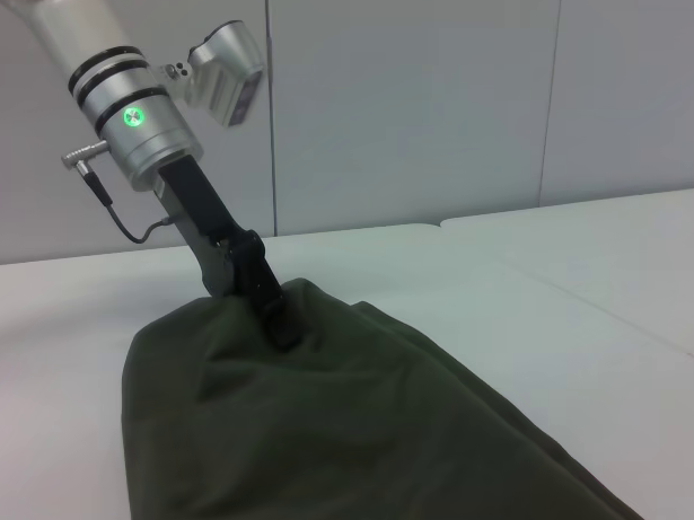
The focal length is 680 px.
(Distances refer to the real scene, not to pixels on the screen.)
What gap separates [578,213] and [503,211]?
0.098 metres

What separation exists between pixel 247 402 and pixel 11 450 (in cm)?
14.0

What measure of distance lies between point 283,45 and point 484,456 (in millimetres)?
538

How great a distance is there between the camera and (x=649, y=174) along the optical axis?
3.375ft

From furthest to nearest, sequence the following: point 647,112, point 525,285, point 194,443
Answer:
point 647,112
point 525,285
point 194,443

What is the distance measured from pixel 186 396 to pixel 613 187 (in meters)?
0.776

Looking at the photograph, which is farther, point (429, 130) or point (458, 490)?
point (429, 130)

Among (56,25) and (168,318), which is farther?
(168,318)

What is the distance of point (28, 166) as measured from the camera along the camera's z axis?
710mm

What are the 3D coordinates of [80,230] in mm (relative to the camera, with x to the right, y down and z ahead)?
(-287, -32, 748)

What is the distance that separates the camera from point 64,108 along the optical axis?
2.319 ft

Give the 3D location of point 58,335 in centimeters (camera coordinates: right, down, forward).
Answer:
(-23.4, 6.1, 56.1)

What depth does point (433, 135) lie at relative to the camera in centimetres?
87.5

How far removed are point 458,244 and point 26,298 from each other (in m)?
0.457

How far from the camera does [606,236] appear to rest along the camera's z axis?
82.7 cm

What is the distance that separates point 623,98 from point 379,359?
26.10 inches

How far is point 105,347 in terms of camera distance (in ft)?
1.778

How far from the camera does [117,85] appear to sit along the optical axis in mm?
471

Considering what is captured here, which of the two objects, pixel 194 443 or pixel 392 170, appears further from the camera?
pixel 392 170

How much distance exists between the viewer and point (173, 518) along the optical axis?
1.123 feet

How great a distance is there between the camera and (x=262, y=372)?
1.560ft

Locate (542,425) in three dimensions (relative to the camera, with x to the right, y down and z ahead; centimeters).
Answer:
(12.4, 10.6, 43.6)

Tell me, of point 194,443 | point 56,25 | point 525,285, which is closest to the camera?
point 194,443
